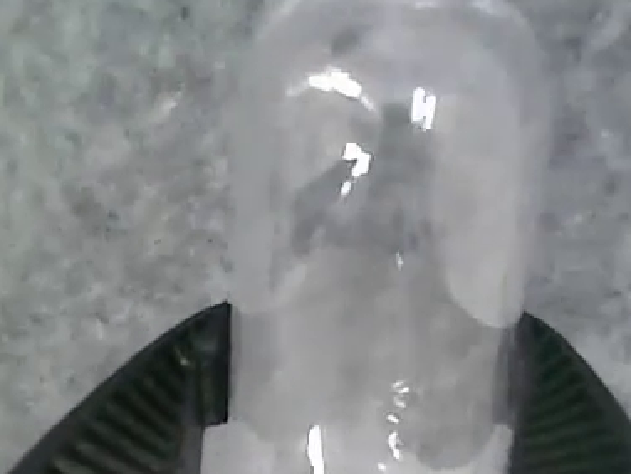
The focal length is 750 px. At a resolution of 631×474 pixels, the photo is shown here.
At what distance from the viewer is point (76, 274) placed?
0.139 m

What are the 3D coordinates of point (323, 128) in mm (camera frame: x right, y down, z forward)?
(1, -17, 117)

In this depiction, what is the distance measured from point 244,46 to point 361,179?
0.095 ft

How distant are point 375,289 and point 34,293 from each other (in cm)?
6.3

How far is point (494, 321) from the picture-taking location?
0.130 meters

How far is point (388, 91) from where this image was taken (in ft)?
0.375

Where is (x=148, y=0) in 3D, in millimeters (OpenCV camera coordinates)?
(-26, -37, 119)

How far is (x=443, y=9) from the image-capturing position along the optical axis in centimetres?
11.1

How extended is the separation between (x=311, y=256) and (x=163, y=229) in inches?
1.13

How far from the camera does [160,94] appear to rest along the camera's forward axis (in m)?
0.125

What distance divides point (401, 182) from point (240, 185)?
0.028 m

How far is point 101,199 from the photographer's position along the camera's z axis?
0.133 meters

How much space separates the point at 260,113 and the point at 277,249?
0.074ft

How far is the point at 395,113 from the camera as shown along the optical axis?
11.5cm

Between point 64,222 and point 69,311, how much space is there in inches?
0.71

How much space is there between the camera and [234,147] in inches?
5.02

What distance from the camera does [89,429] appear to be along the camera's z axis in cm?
9.9

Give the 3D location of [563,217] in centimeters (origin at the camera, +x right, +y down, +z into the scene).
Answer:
(4.5, -0.4, 13.6)
